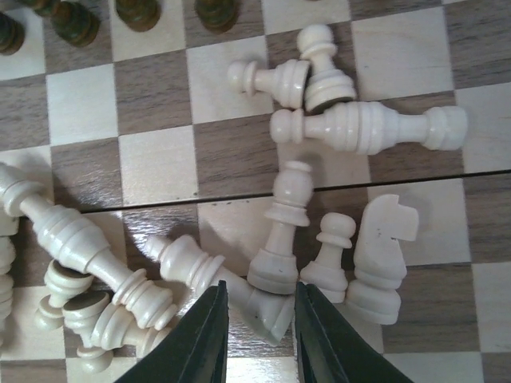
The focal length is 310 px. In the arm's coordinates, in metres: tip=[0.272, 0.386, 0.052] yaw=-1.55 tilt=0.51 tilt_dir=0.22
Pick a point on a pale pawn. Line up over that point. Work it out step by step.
Pale pawn: pixel (283, 81)
Going straight down, the gripper lands at: (262, 297)
Offset right in the picture ≈ 0.007 m
Offset up in the picture ≈ 0.068 m
Picture right, in the arm's axes = (cos(yaw), sin(yaw)) = (cos(-1.55), sin(-1.55)) = (0.021, -1.000)
Picture up, in the arm's axes = (-sin(yaw), cos(yaw)) = (1.000, 0.021)
Move = offset right * picture right + offset up * picture up = 0.007 * (0.021, -1.000) + 0.068 * (1.000, 0.021) = (0.068, -0.006) m
New position = tip + move = (0.272, 0.386) + (0.068, -0.006) = (0.340, 0.380) m
Length of the move = sqrt(0.068^2 + (-0.006)^2) = 0.068 m
Already lined up (within 0.02 m)? 0.068 >= 0.02, so no
